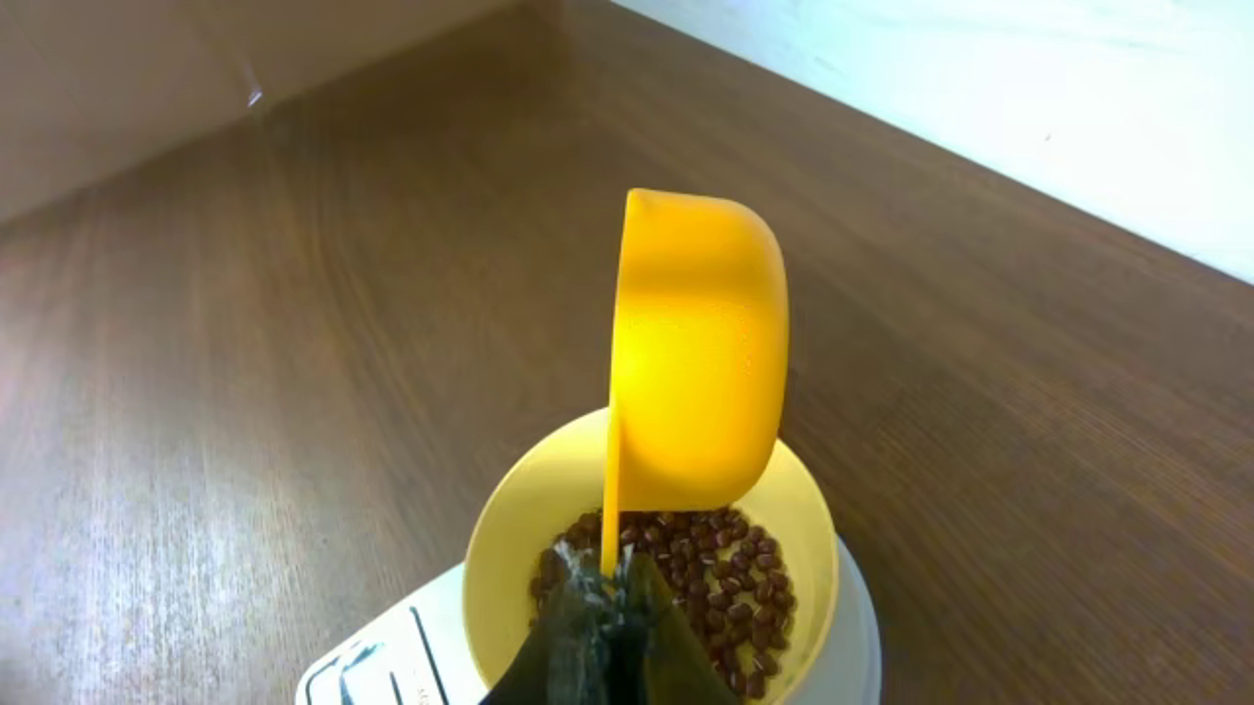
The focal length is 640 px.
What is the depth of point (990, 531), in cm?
26.5
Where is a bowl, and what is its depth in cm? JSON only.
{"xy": [545, 492], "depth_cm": 24.1}
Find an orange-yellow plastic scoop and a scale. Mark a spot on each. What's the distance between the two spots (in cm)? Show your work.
Orange-yellow plastic scoop: pixel (698, 369), depth ≈ 10.0 cm
Scale: pixel (402, 662), depth ≈ 25.9 cm
Gap across the image ≈ 16.1 cm
Depth gap = 25.9 - 10.0 = 15.9 cm
Distance = sqrt(gap across the image^2 + depth gap^2) = sqrt(16.1^2 + 15.9^2) = 22.6 cm
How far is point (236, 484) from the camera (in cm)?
37.3
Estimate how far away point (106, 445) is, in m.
0.42
